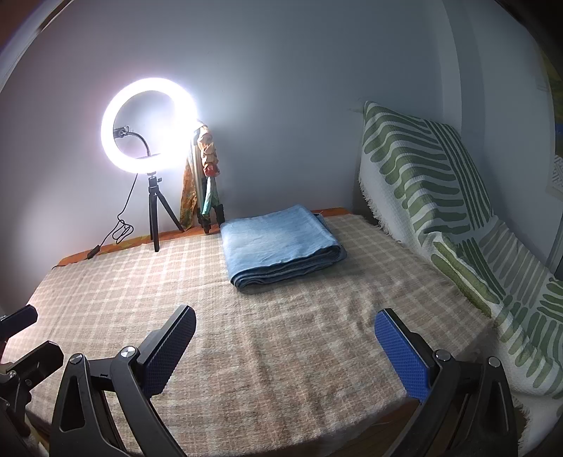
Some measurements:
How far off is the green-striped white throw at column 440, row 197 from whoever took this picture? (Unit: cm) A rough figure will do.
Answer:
49 cm
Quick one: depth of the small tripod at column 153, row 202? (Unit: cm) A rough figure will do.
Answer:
52 cm
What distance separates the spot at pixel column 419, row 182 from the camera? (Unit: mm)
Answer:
487 mm
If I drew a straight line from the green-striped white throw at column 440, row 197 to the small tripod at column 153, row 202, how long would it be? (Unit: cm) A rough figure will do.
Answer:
81 cm
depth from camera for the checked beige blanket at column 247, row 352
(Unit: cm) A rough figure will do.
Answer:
27 cm
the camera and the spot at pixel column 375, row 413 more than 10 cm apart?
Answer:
yes
